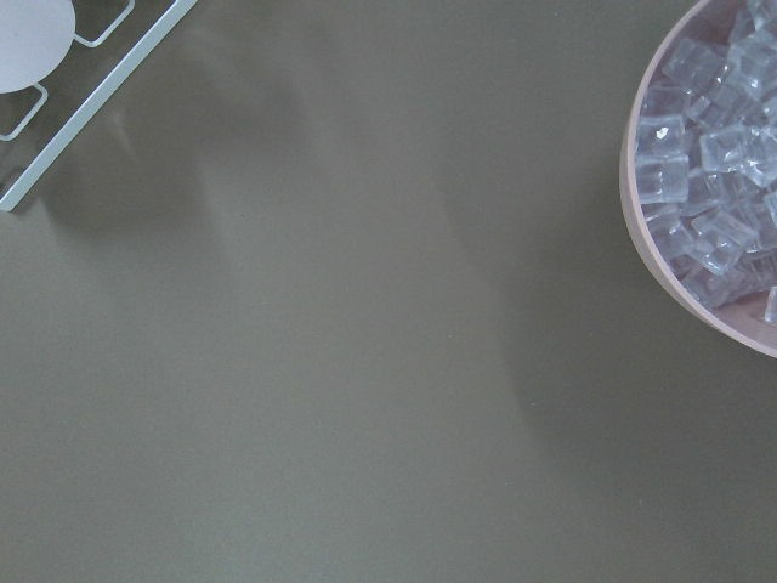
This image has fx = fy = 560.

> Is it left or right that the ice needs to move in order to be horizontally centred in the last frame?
Left
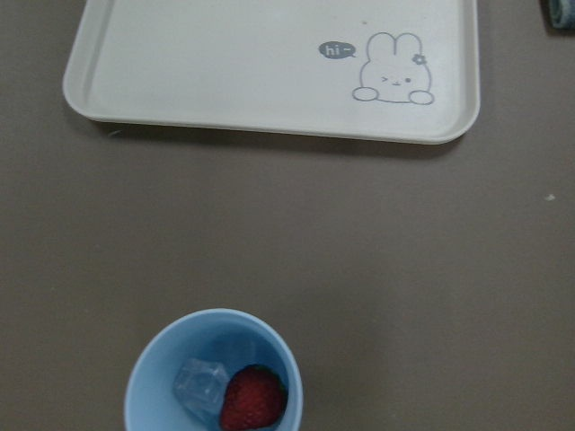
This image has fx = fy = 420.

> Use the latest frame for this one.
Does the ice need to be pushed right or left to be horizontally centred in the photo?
Right
